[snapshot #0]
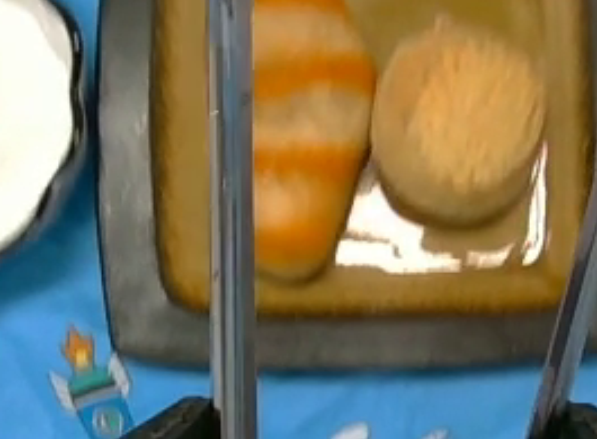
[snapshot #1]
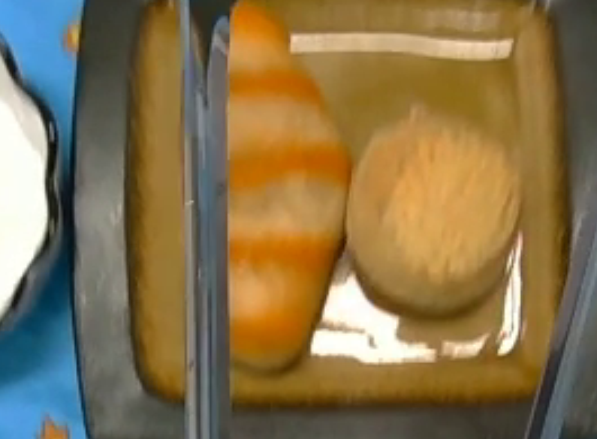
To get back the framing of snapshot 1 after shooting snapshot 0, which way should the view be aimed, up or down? Up.
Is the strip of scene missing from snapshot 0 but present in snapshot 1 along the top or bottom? Top.
